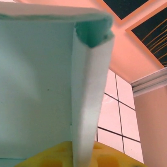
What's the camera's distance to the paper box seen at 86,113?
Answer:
5.4 centimetres
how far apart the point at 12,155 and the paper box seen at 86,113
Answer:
12.0 centimetres
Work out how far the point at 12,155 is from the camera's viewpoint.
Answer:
13.9 centimetres
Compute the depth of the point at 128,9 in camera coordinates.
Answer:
38.3 centimetres
